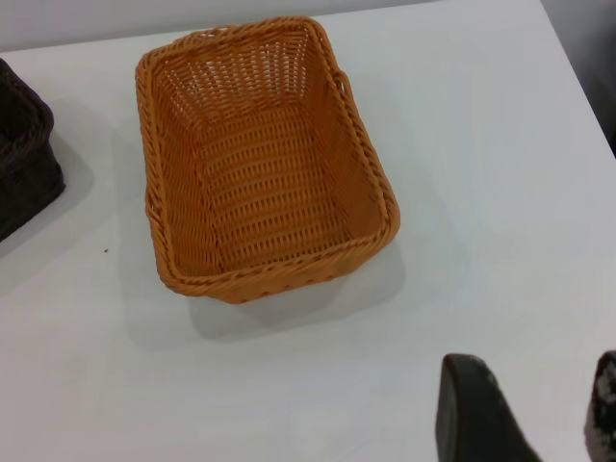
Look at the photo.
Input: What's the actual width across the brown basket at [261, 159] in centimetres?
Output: 19.1
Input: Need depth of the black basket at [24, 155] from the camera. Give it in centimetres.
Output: 53.2
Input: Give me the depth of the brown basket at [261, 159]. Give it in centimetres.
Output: 60.0
